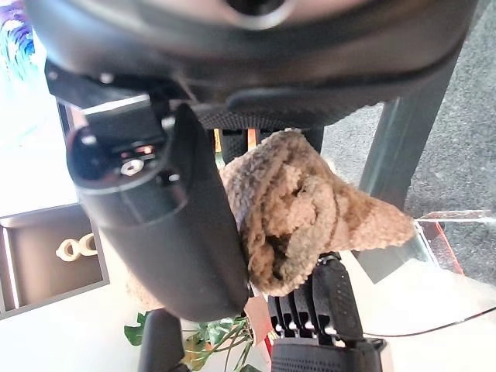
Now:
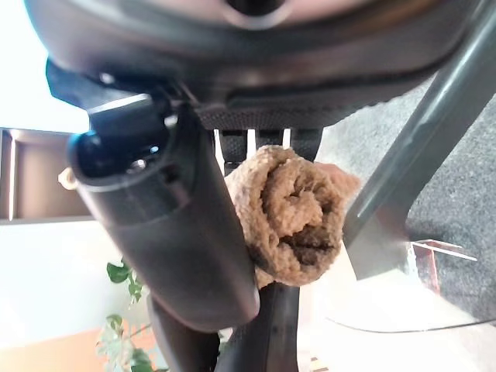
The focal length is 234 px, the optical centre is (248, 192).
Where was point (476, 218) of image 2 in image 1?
[469, 191]
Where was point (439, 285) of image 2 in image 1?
[456, 262]
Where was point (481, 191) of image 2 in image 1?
[465, 165]
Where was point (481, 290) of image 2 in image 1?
[495, 258]
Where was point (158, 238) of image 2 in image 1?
on the gripper
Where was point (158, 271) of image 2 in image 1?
on the gripper
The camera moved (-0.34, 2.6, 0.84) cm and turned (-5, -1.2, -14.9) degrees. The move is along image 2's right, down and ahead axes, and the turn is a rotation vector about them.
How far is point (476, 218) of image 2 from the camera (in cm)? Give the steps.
Same point in image 1: (469, 191)
Lens distortion: small
Corrected for the turn = (469, 191) rotated by (5, 1.2, 14.9) degrees = (472, 229)
Disparity in y = 229 - 218 = 11 px
Pixels from centre = 229 - 192 = 37 px
Depth = (focal length * move down - pixels from centre * move ahead) / disparity = (234 * 2.6 - 37 * 0.84) / 11 = (608.4 - 31.08) / 11 = 577.32 / 11 = 52.5 cm
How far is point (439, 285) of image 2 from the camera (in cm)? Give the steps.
Same point in image 1: (456, 262)
Lens distortion: small
Corrected for the turn = (456, 262) rotated by (5, 1.2, 14.9) degrees = (436, 292)
Disparity in y = 292 - 285 = 7 px, too small to triangulate
Depth ~ 60.2 cm
